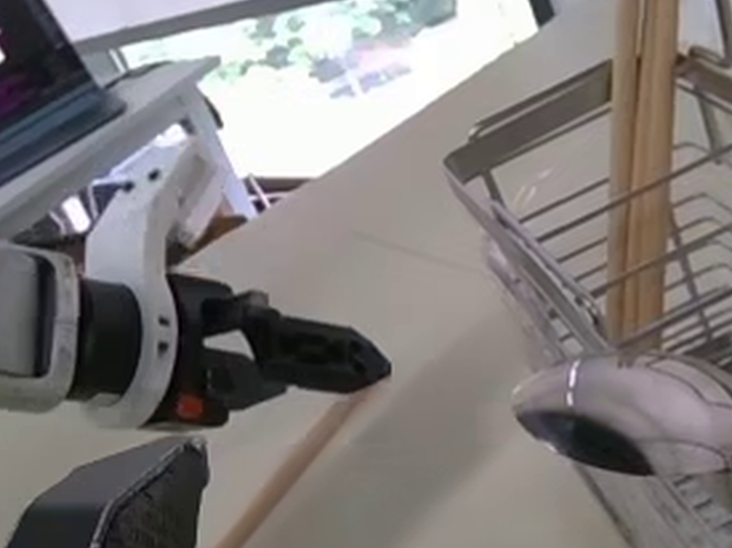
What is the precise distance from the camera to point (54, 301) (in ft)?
1.149

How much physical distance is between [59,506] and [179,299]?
1.053 feet

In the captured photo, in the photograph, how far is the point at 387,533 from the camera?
43.1cm

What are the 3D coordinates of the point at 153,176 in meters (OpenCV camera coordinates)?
(-0.082, -0.037, 0.408)

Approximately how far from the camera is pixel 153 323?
1.227ft

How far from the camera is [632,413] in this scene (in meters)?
0.186

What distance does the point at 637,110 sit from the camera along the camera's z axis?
0.345 m

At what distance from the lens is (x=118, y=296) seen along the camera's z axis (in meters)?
0.373

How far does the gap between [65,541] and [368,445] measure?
1.400ft

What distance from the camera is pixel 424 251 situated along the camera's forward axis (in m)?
0.652

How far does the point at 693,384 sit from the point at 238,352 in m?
0.258

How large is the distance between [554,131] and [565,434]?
176 mm

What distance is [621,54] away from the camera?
1.134 ft

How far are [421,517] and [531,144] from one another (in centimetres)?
16.9

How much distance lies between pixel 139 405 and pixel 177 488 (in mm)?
294

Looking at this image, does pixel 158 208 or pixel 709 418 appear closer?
pixel 709 418

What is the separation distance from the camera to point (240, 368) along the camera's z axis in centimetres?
41.6

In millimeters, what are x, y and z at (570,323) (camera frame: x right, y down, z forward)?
(49, 12, 255)

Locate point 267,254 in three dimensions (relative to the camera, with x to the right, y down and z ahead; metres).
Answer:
(-0.070, -0.013, 0.753)
